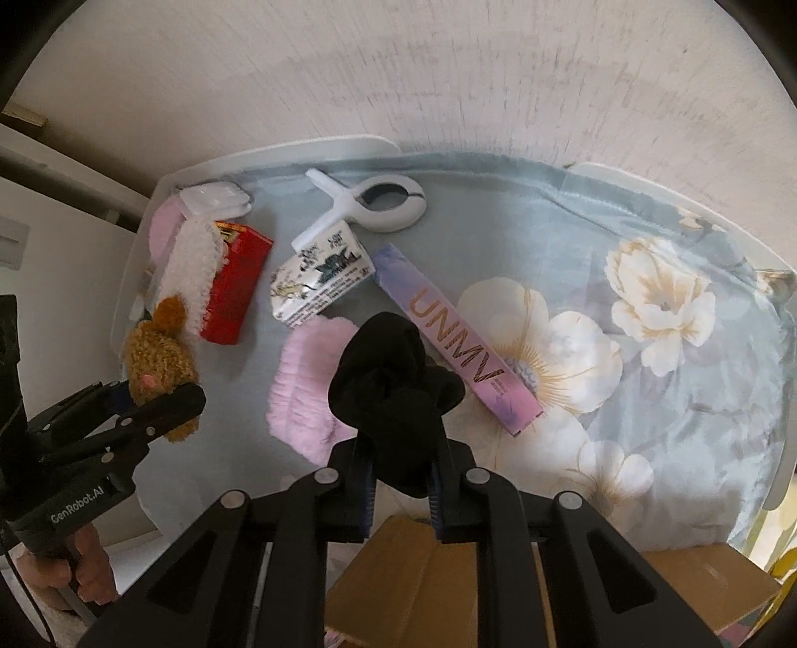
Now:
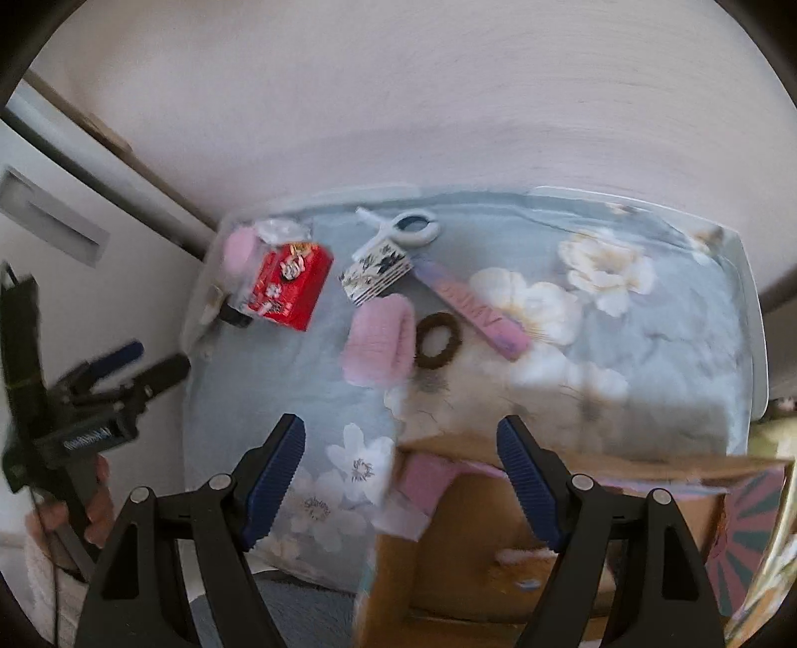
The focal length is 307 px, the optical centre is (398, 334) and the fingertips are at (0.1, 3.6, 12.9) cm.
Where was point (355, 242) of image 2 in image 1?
[305, 218]
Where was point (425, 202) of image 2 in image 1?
[408, 164]
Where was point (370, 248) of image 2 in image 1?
[318, 233]
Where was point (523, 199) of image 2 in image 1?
[559, 176]
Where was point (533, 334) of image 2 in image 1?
[547, 394]
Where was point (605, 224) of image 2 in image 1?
[669, 236]
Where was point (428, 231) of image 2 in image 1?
[406, 209]
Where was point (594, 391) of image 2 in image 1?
[611, 481]
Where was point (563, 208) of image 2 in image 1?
[617, 201]
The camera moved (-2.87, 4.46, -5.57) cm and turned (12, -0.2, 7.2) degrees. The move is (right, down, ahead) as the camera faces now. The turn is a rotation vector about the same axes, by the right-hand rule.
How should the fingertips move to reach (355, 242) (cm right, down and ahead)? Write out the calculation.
Match in image 1: (305, 218)
Lens distortion: too large to triangulate
Depth by eye ≈ 32.0 cm
Right of the camera ≈ -4.6 cm
Down from the camera ≈ -10.0 cm
From the fingertips = (right, down, depth) - fingertips = (-4.6, -10.0, 32.0) - (0.1, 3.6, 12.9) = (-4.7, -13.6, 19.1) cm
Between the fingers? no
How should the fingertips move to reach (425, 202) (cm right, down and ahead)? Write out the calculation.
Match in image 1: (408, 164)
Lens distortion: too large to triangulate
Depth by eye ≈ 29.6 cm
Right of the camera ≈ 2.8 cm
Down from the camera ≈ -13.7 cm
From the fingertips = (right, down, depth) - fingertips = (2.8, -13.7, 29.6) - (0.1, 3.6, 12.9) = (2.7, -17.3, 16.7) cm
Between the fingers? no
